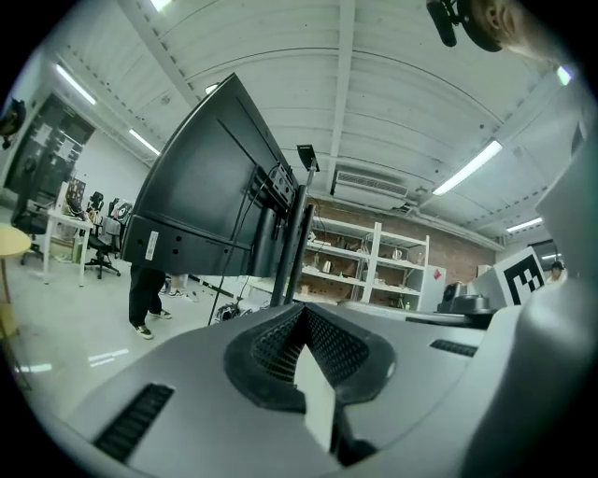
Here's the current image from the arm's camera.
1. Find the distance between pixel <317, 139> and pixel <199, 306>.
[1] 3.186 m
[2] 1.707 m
1
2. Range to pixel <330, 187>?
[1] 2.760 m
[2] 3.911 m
1
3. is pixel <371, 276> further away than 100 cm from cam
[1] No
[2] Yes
2
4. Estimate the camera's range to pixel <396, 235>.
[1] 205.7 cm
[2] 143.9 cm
1
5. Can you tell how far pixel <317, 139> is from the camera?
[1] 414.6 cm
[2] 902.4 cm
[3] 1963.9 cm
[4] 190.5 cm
4
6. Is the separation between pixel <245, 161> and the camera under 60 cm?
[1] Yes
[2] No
1
